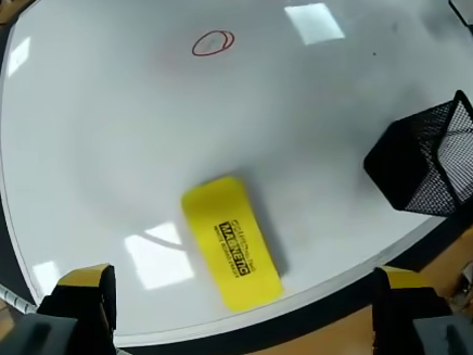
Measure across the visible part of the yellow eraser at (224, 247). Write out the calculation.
Actual span ≈ 4.8 cm
Edge pixels: (204, 256), (261, 233)
Span in pixels = √((261 − 204)² + (256 − 233)²) = 61 px
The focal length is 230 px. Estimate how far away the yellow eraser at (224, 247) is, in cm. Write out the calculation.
Distance = focal length × actual span ÷ span in pixels = 230 × 4.8 ÷ 61 = 18.1 cm
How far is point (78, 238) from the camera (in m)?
0.19
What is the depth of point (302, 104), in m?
0.20
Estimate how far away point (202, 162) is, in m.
0.20
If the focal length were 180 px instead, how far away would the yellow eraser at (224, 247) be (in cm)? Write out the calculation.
Distance = focal length × actual span ÷ span in pixels = 180 × 4.8 ÷ 61 = 14.2 cm
